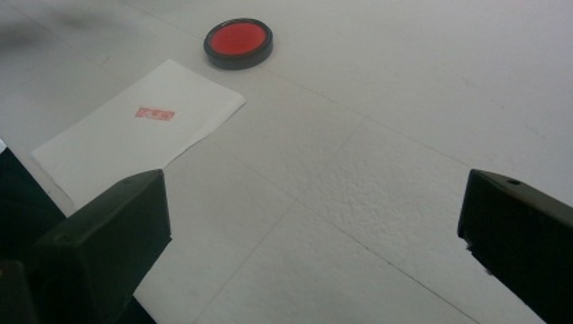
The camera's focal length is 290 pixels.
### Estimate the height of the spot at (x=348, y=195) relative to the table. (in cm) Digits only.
0.0

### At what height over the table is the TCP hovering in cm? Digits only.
8.2

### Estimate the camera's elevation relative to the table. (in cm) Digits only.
18.0

